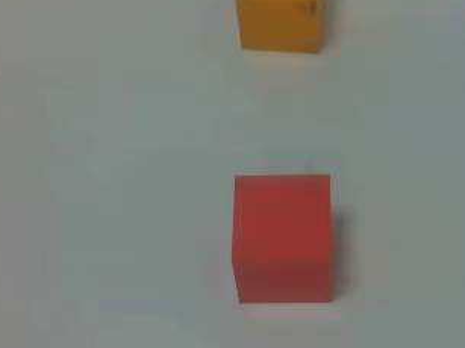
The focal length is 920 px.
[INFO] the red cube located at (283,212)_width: 1.6 inches
